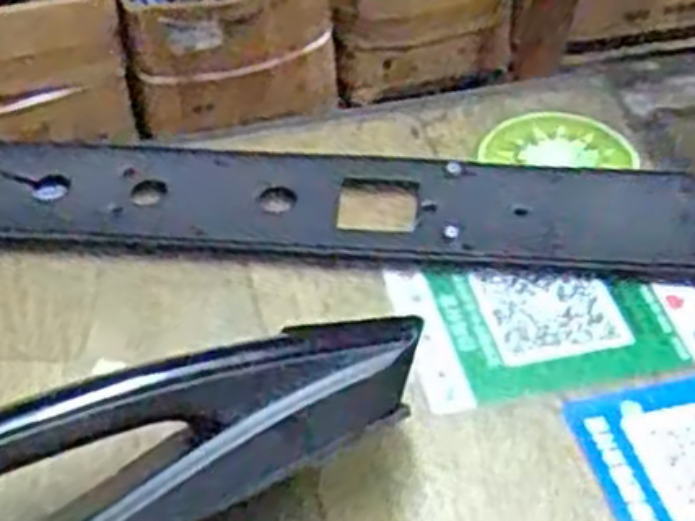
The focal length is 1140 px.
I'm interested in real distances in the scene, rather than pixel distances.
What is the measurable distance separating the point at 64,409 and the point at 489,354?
223 mm

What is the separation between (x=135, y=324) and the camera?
0.543 m

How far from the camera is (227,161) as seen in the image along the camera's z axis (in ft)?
2.034

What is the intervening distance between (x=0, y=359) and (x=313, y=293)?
0.151 metres

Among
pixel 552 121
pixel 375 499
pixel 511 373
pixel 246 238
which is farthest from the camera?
pixel 552 121

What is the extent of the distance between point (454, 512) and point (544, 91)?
31.3 cm

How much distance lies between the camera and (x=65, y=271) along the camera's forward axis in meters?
0.559

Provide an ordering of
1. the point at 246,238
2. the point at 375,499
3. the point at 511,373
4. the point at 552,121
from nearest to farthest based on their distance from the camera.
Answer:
the point at 375,499 < the point at 511,373 < the point at 246,238 < the point at 552,121

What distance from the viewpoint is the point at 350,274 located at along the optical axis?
570mm

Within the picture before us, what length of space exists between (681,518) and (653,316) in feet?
0.388

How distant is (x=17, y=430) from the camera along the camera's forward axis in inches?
15.01

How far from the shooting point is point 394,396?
1.425 ft

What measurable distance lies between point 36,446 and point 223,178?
25.1cm

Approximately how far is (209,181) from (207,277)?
0.069m

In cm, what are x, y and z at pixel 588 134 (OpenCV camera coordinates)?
(14.2, -7.4, 67.6)

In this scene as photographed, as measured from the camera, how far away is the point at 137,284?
1.821 ft

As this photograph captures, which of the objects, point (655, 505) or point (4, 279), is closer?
point (655, 505)

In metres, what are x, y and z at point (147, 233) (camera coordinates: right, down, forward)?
(-0.104, -0.014, 0.589)

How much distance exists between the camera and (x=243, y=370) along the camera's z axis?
1.363ft

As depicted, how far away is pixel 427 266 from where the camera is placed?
577 millimetres

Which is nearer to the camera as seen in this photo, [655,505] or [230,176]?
[655,505]

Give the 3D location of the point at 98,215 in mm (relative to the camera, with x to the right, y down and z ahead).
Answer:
(-130, -23, 593)

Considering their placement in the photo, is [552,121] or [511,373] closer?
[511,373]
